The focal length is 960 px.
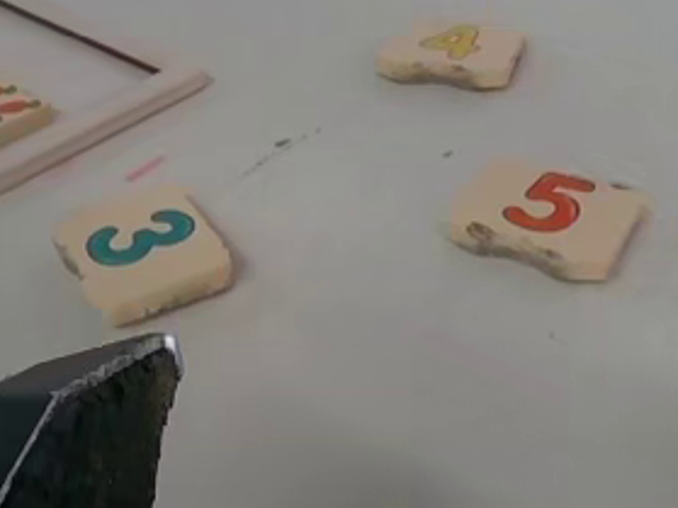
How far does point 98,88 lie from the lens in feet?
0.815

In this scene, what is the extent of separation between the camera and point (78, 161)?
0.222 meters

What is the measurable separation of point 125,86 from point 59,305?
0.276ft

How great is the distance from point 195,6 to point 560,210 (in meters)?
0.145

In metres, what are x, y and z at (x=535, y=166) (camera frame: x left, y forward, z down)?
(-0.042, 0.201, -0.018)

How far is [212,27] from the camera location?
274mm

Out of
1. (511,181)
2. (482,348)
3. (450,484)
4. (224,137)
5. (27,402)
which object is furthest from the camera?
(224,137)

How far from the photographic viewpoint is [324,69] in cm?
25.1

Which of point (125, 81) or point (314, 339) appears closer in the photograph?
point (314, 339)

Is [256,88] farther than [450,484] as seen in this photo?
Yes

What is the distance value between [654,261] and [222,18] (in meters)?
0.152

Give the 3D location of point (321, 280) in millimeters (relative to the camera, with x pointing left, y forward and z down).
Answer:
(3, 183, 6)

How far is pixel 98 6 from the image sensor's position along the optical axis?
0.945 ft

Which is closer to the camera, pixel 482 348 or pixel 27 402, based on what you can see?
pixel 27 402

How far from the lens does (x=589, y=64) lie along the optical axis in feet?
0.799

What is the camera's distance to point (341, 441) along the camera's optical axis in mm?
150

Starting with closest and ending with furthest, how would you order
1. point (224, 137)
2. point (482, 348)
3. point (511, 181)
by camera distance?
point (482, 348) → point (511, 181) → point (224, 137)

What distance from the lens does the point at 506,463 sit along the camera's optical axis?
143mm

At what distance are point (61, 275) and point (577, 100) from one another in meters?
0.126

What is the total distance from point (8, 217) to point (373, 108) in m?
0.088

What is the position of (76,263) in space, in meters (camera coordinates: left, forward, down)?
(0.051, 0.189, 0.002)

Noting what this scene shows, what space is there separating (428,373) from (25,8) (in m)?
0.188

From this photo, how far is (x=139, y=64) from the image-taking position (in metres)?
0.256
